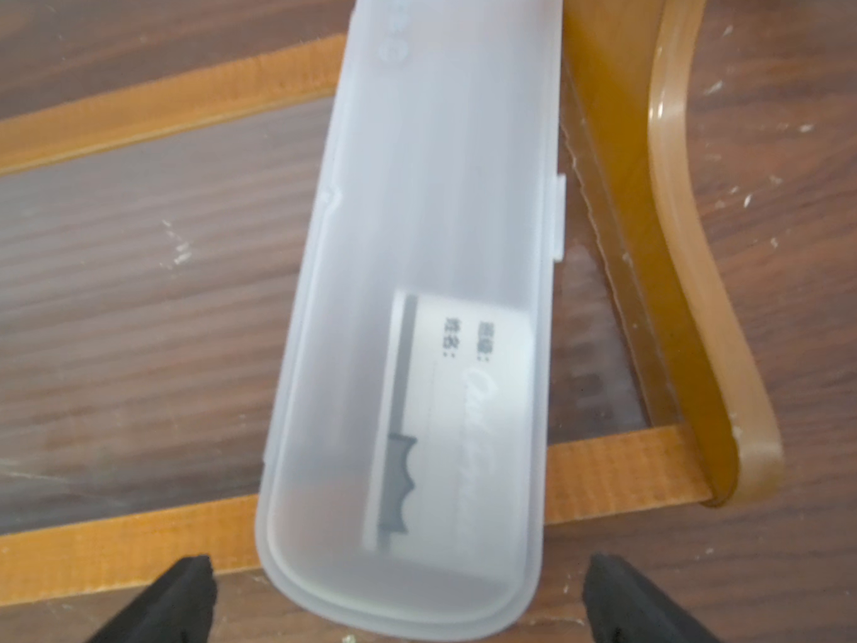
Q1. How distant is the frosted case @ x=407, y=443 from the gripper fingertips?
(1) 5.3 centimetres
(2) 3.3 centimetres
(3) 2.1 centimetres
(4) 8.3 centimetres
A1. 2

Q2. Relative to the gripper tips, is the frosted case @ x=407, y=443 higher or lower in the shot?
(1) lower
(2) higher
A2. 2

